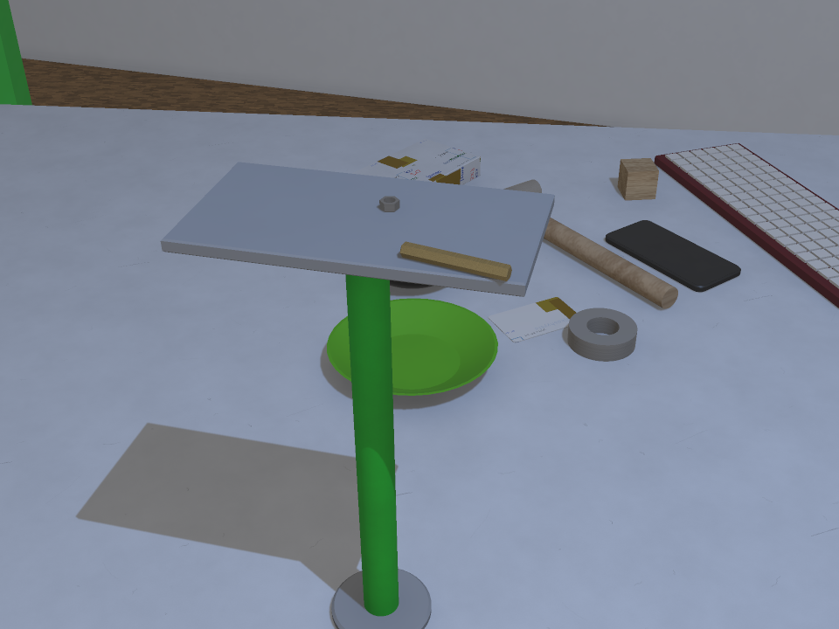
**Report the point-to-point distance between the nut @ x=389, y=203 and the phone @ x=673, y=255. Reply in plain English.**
Somewhere around 65.4 cm.

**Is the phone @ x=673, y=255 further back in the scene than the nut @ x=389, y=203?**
Yes

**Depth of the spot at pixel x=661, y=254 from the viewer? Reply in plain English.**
I'd estimate 112.8 cm.

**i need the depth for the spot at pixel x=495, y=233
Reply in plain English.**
Maybe 52.6 cm.

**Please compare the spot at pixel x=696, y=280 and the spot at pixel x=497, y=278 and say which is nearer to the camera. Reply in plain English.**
The spot at pixel x=497, y=278.

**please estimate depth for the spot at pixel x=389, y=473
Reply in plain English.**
Somewhere near 63.4 cm.

